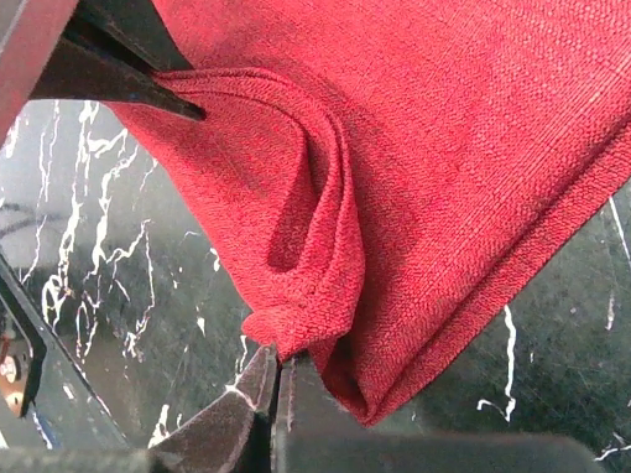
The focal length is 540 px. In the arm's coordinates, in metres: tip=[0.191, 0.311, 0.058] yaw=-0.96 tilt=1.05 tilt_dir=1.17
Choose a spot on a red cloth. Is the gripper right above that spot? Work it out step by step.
Red cloth: at (433, 123)
Going straight down, the gripper lands at: (351, 346)
Offset right in the image ≈ 0.028 m
Offset up in the image ≈ 0.067 m
Image right, in the arm's axes = (cos(yaw), sin(yaw)) = (cos(-0.96), sin(-0.96)) = (0.574, -0.819)
Image up, in the arm's axes = (-sin(yaw), cos(yaw)) = (0.819, 0.574)
Move = offset right * image right + offset up * image up = 0.028 * (0.574, -0.819) + 0.067 * (0.819, 0.574) = (0.071, 0.016) m
Goal = tip + move = (0.191, 0.311) + (0.071, 0.016) = (0.262, 0.327) m
Length of the move = sqrt(0.071^2 + 0.016^2) = 0.073 m
Lined up (within 0.02 m)? 0.073 >= 0.02, so no
